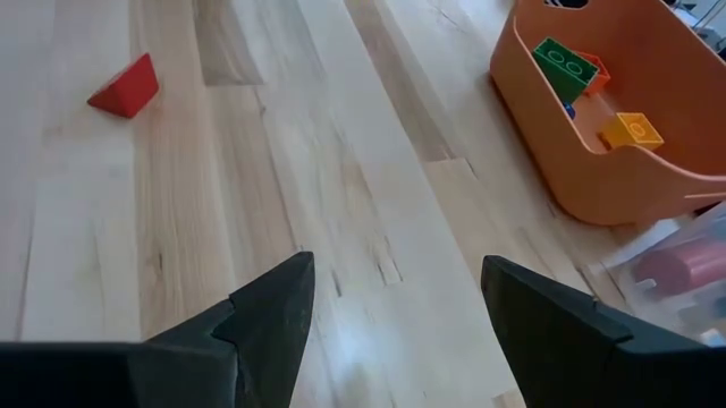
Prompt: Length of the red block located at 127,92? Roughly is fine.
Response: 4 centimeters

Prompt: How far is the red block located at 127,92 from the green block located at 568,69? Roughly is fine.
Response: 32 centimeters

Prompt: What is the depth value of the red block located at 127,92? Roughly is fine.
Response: 21 centimeters

